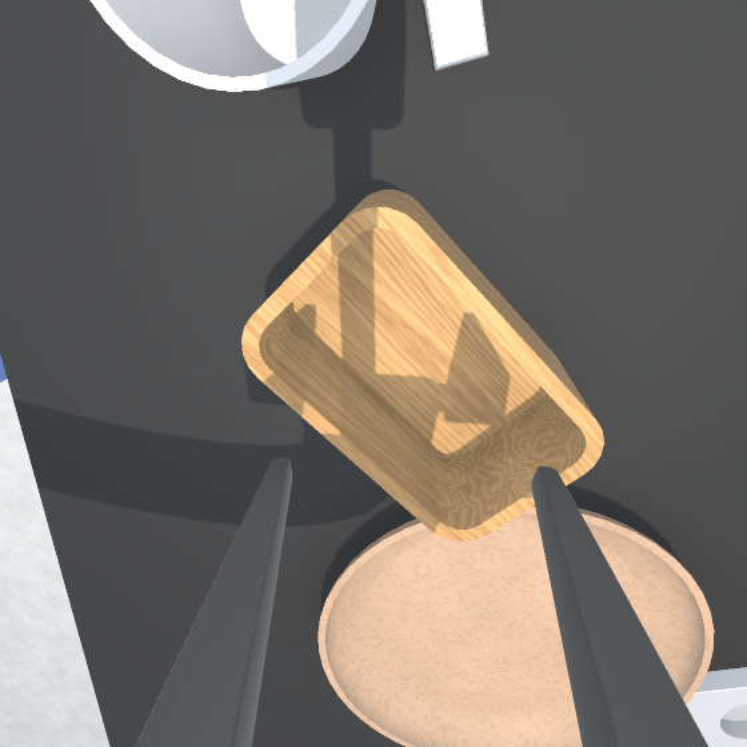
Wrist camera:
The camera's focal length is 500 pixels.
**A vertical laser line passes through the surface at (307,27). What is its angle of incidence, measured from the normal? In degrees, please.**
0

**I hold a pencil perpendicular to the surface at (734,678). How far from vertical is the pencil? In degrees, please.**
90

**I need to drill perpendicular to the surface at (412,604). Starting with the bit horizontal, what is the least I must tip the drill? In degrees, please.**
90

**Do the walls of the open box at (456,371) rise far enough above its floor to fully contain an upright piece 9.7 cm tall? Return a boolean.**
False

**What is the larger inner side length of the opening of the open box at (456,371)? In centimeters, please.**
11.7

